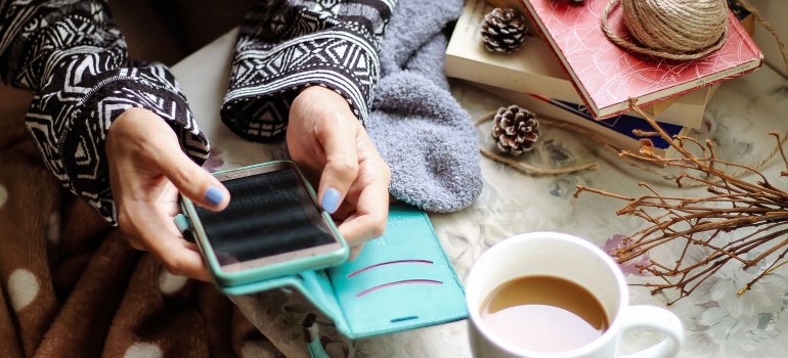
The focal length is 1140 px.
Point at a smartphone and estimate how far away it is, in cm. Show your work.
Location: (265, 226)
Edge pixels: (191, 228), (335, 226)
Size in pixels = sqrt((335 - 191)**2 + (228 - 226)**2) = 144 px
Physical size ~ 9.5 cm
Distance from the camera = focal length * physical size / size in pixels = 1140 * 9.5 / 144 = 75.2 cm
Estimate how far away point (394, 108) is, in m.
0.924
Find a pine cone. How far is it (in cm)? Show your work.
Location: (515, 130)
Edge pixels: (508, 107), (523, 152)
Size in pixels = sqrt((523 - 508)**2 + (152 - 107)**2) = 47 px
Physical size ~ 3.8 cm
Distance from the camera = focal length * physical size / size in pixels = 1140 * 3.8 / 47 = 92.2 cm
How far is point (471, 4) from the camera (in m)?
0.978
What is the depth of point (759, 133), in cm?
91.7
